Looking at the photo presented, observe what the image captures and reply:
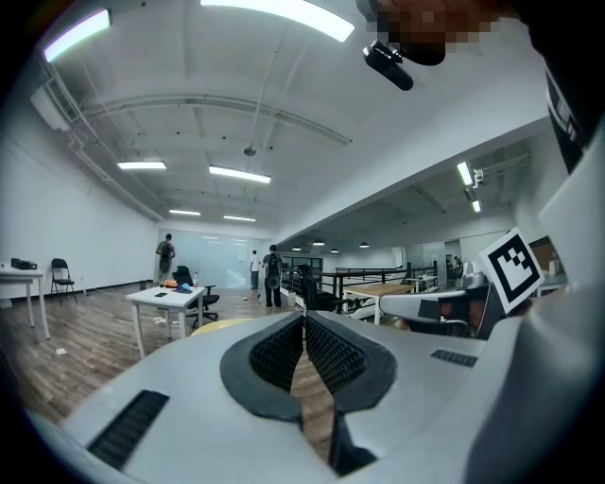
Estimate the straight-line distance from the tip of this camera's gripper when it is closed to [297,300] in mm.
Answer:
4320

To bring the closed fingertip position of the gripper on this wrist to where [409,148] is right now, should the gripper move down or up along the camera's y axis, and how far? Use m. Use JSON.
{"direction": "up", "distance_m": 1.225}

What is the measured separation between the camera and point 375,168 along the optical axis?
188.3 centimetres

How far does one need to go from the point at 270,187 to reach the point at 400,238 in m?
6.31

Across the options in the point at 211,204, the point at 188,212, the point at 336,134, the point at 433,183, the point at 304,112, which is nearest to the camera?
the point at 304,112

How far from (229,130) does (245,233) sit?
4.66 m

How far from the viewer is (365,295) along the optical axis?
2.04 meters

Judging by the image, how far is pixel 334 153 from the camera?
2869 mm

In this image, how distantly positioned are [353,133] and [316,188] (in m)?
1.59

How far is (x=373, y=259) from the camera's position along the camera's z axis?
22.942ft

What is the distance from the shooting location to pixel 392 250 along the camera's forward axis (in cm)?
671.6

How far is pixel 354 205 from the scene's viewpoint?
2351 millimetres

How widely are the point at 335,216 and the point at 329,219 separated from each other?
0.26m

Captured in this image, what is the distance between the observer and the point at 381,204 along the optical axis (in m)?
5.21

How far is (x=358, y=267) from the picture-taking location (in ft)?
23.79

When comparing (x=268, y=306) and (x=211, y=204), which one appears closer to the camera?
(x=268, y=306)

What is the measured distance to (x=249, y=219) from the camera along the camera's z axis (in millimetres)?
5584

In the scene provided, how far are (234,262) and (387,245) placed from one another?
7369 mm

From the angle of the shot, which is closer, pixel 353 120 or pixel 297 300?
pixel 353 120

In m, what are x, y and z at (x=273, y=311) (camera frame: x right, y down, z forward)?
(-0.760, 1.723, 3.277)

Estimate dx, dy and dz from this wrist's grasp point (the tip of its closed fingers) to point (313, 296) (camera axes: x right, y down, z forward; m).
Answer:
(0.097, 0.599, 1.528)

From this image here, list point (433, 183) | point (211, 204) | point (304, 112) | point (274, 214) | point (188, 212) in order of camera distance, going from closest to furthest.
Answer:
point (304, 112), point (433, 183), point (188, 212), point (211, 204), point (274, 214)

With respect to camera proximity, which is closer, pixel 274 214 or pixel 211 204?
pixel 211 204

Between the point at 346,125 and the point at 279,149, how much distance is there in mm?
1597

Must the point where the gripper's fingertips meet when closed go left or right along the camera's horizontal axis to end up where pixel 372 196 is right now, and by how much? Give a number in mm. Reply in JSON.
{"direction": "right", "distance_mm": 1024}

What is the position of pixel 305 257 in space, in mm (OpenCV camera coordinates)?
(62, 782, 6958)

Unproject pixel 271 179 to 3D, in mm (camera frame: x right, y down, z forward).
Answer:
(-1021, -1955, 4192)
